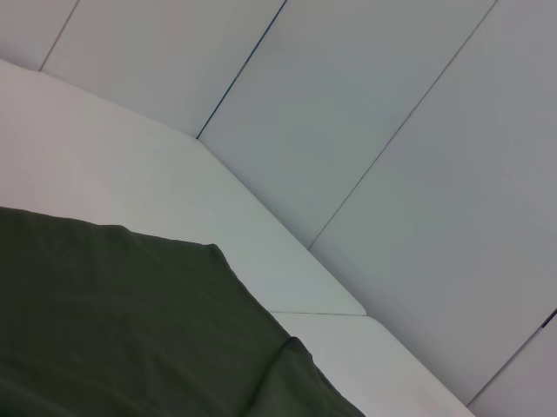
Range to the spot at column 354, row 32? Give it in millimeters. 1068 mm
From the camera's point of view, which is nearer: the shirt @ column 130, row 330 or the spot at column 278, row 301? The shirt @ column 130, row 330
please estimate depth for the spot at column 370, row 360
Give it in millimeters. 740 mm
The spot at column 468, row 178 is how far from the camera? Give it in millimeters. 912 mm
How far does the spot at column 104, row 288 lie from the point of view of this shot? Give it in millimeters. 478 mm
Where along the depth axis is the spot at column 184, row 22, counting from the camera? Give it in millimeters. 1033 mm
